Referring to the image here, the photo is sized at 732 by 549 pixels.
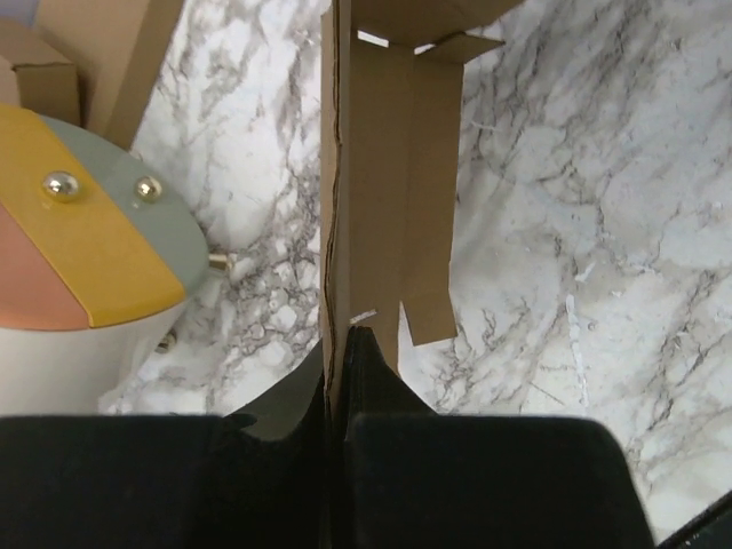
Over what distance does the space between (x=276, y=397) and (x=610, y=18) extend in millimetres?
340

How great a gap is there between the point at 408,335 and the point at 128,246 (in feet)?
0.779

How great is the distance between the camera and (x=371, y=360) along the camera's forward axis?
11.0 centimetres

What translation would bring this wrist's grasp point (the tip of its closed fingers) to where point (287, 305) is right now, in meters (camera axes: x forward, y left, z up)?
(0.286, 0.073, -0.006)

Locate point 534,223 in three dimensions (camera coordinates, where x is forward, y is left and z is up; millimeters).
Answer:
(338, -124, 43)

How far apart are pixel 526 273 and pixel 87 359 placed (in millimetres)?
324

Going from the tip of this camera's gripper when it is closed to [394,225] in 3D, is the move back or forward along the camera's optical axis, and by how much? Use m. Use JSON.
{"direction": "forward", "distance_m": 0.165}

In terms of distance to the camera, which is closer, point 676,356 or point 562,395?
point 676,356

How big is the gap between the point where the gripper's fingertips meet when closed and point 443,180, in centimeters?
20.2

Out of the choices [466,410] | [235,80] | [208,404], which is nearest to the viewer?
[466,410]

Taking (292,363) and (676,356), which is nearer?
(676,356)

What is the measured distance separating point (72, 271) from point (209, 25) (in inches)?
10.33

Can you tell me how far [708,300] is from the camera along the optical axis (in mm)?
305

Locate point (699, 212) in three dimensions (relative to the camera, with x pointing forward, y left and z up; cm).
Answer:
(29.8, -22.1, 4.6)

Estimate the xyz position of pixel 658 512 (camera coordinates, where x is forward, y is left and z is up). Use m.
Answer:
(0.343, -0.223, -0.180)

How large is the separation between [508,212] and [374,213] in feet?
0.366

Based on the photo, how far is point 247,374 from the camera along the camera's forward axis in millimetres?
469

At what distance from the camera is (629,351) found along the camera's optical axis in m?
0.330

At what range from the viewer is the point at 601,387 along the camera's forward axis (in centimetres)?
34.2

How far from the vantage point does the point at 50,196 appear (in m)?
0.321

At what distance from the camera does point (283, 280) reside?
432 mm

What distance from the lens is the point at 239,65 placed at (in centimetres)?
40.7

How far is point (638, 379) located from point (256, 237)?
1.135 feet

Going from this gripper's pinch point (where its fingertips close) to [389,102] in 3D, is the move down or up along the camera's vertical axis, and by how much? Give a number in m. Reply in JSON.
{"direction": "up", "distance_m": 0.132}

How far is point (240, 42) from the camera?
40.2cm

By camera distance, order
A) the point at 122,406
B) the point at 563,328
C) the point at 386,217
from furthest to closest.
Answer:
the point at 122,406 > the point at 563,328 > the point at 386,217

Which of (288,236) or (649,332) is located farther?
(288,236)
